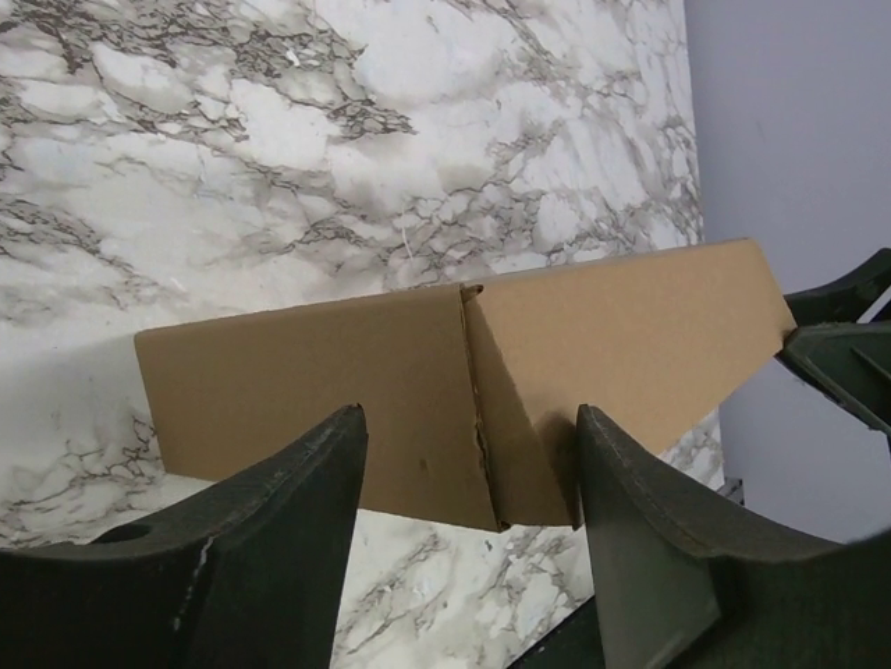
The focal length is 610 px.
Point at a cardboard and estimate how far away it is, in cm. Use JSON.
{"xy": [632, 335], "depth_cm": 19.1}
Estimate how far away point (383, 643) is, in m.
0.345
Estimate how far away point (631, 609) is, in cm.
9.0
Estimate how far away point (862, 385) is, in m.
0.319
